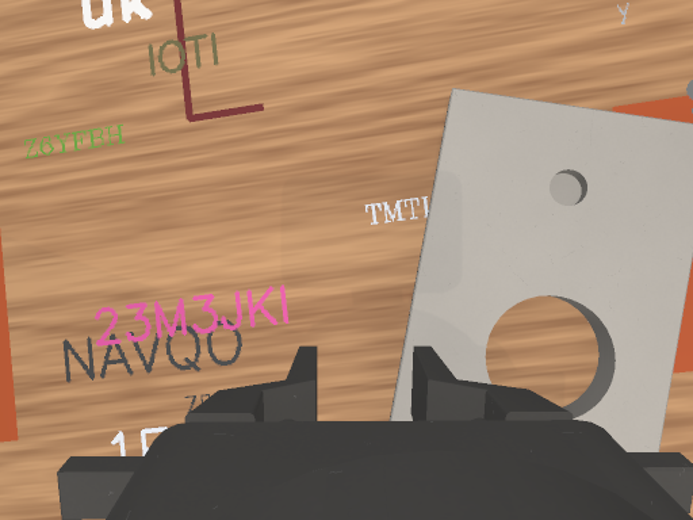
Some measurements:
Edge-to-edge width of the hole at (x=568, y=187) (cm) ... 1.1
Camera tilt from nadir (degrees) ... 7
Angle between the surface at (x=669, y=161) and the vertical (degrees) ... 90
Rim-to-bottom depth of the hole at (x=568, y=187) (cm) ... 0.6
